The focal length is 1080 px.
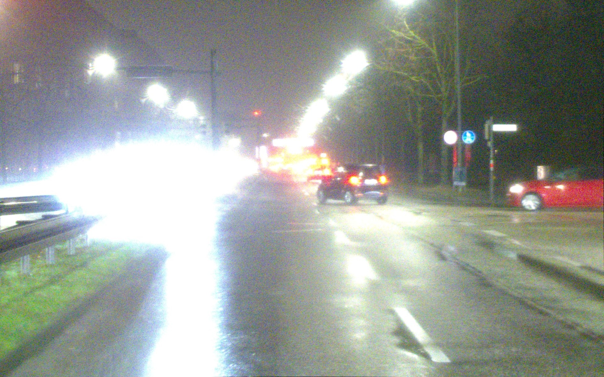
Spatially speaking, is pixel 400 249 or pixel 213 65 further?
pixel 213 65

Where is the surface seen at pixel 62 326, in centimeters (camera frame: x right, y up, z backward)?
(-208, -124, -945)

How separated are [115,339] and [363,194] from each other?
30.4 metres

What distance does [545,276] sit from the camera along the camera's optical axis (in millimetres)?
14668

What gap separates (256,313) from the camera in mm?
11072

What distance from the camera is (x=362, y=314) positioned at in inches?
444

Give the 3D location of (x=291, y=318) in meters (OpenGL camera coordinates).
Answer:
(-0.09, -1.34, -10.87)

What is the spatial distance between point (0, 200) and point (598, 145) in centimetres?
4854

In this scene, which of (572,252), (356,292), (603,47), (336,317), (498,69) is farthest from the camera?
(603,47)

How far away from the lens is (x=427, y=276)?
1474 centimetres

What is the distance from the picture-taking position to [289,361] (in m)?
8.59

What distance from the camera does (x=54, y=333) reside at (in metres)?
9.08

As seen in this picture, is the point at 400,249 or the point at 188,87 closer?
the point at 400,249

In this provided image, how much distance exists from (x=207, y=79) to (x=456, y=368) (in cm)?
3426

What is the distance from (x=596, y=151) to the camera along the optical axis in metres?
61.7

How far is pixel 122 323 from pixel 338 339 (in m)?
2.32

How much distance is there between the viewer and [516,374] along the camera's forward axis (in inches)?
316

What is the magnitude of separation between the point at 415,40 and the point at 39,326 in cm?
5032

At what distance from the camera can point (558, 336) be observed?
9.95m

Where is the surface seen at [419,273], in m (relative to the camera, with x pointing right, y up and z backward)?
(1.66, -1.23, -14.97)

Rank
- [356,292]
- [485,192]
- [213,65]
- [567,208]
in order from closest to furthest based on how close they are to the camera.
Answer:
[356,292], [567,208], [213,65], [485,192]

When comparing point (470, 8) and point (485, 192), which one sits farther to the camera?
point (470, 8)

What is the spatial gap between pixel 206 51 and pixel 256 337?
33.0 m
